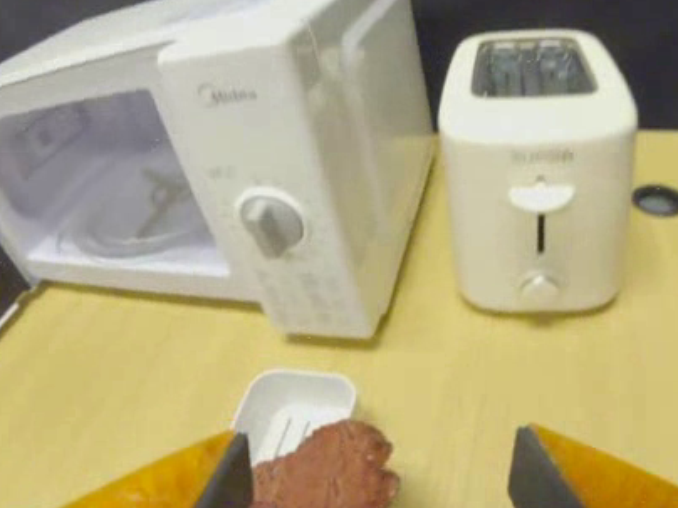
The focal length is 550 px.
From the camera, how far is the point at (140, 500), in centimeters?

10.3

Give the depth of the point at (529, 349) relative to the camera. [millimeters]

350

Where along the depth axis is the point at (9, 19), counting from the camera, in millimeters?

784

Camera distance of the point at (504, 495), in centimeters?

26.5

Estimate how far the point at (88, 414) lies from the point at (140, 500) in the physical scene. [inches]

12.8

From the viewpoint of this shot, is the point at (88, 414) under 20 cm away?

no

